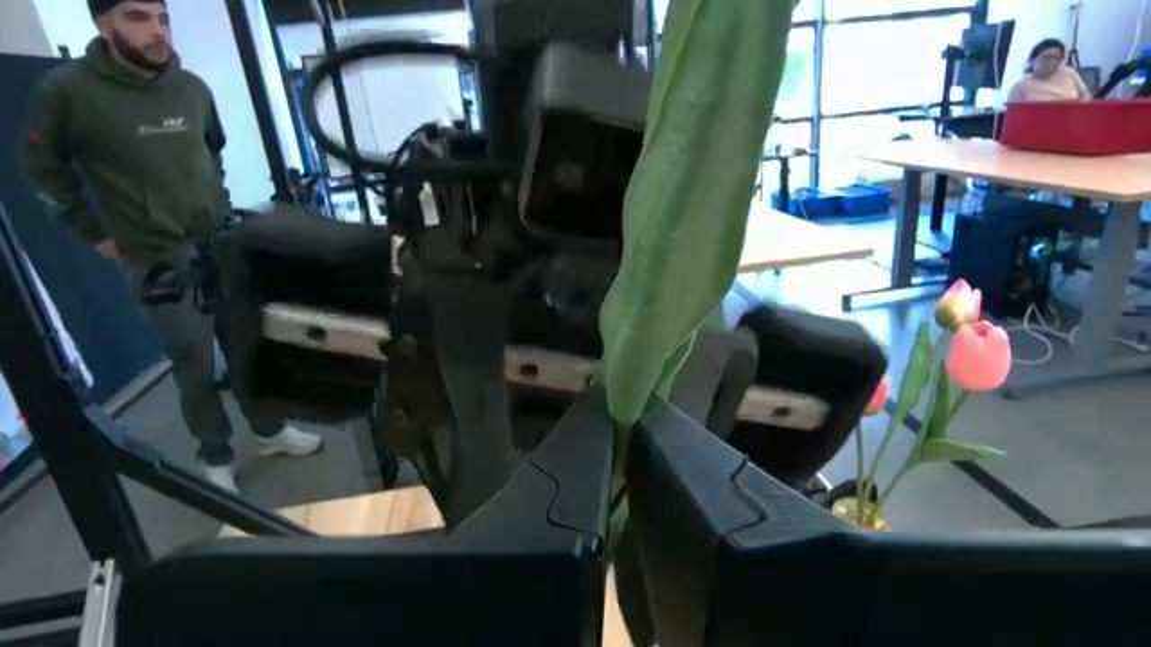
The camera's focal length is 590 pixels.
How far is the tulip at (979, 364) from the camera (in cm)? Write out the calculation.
Actual span ~ 4.3 cm
Edge pixels: (979, 322), (979, 390)
Apparent span = 390 - 322 = 68 px
Distance from the camera = focal length * actual span / apparent span = 590 * 4.3 / 68 = 37.3 cm
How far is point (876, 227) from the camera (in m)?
4.649
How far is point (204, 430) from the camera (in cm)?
202.6
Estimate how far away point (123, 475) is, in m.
0.538
